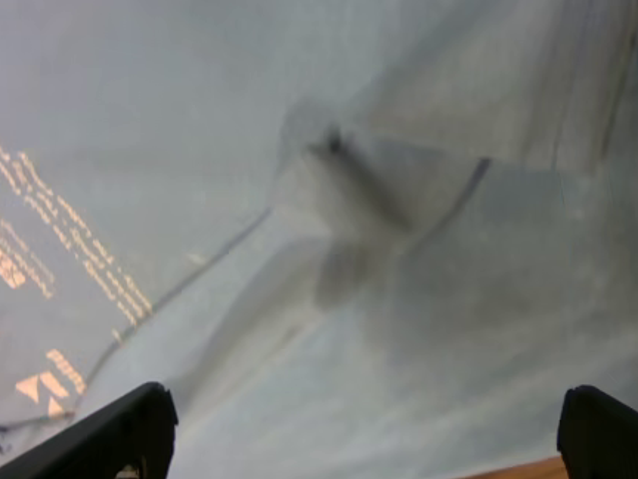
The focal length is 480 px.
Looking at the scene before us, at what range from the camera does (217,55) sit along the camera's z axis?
15.3 centimetres

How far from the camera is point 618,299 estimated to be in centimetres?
13.0

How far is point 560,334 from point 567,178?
5.2cm

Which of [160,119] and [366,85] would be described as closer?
[366,85]

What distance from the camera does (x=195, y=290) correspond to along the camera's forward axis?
0.679ft

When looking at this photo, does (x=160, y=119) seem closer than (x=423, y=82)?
No

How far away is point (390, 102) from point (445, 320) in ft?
0.24

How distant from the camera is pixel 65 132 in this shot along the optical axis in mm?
197

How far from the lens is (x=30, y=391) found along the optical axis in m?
0.32

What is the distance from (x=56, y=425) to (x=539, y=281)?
315 millimetres

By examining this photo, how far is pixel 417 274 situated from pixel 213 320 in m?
0.10

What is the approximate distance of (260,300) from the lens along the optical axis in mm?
193

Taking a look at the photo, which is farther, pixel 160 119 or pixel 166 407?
pixel 160 119

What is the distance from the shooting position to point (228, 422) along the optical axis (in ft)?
0.79

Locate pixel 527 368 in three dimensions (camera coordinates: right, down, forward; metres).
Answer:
(0.070, 0.043, 0.154)

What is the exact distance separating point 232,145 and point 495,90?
0.09m

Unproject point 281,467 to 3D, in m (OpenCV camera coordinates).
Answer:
(-0.018, 0.113, 0.240)

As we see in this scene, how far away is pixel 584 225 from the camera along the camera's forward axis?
0.12 meters

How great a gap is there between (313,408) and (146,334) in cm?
8.8

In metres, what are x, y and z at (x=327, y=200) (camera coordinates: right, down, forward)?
(0.003, -0.013, 0.159)

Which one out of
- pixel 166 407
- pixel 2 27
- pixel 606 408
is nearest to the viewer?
pixel 606 408

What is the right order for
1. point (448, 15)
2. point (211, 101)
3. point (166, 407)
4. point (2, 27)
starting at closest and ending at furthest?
point (166, 407) → point (448, 15) → point (211, 101) → point (2, 27)

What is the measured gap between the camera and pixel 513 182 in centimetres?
12.9
